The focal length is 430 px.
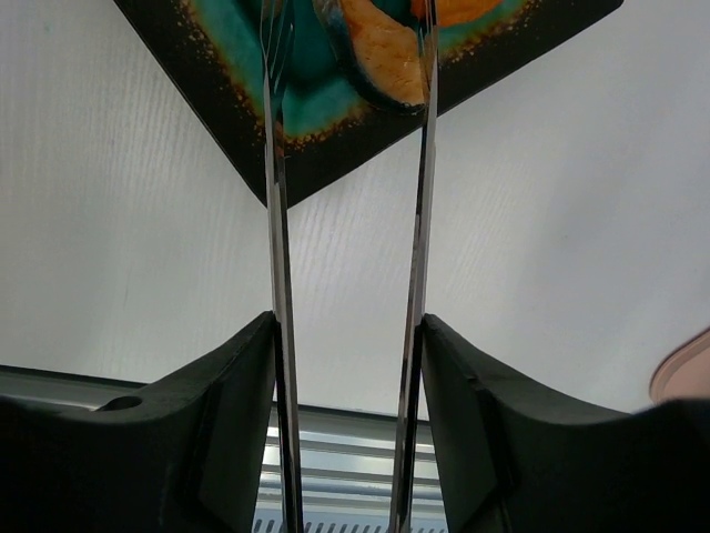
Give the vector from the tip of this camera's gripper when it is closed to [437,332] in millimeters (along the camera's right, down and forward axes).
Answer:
(26, -1, -23)

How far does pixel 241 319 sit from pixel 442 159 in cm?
16.0

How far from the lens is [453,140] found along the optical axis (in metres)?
0.251

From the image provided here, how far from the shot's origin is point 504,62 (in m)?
0.214

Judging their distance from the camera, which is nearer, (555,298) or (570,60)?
(570,60)

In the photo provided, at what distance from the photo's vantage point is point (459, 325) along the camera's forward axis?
1.020 ft

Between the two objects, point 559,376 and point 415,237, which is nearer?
point 415,237

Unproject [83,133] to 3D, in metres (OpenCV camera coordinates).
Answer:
(-0.139, -0.070, 0.218)

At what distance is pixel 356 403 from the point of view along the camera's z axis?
32.7 centimetres

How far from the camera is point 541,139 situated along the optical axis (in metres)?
0.259

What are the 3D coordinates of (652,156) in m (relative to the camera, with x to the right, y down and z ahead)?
(0.192, -0.074, 0.277)

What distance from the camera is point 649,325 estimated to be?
0.343 m

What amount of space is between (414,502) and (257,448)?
1.062 feet

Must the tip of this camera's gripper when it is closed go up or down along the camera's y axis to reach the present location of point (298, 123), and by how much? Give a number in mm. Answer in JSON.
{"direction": "up", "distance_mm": 94}

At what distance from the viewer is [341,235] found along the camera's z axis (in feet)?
0.871

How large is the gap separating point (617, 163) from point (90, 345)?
1.164 feet

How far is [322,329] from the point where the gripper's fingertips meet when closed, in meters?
0.146

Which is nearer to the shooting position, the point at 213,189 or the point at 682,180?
the point at 213,189

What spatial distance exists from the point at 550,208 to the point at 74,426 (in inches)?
11.42

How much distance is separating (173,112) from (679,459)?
0.791 ft

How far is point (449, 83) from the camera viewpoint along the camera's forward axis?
216mm

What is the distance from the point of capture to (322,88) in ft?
0.709

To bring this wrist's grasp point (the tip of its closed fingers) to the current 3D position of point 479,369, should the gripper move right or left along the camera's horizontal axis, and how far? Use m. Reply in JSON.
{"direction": "right", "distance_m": 0.029}

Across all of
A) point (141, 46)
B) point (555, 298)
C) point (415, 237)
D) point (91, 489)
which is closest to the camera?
point (91, 489)

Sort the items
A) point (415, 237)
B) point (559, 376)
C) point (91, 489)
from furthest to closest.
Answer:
1. point (559, 376)
2. point (415, 237)
3. point (91, 489)

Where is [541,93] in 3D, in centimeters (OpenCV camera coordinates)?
(10.7, -10.2, 24.8)

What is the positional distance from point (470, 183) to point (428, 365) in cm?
16.0
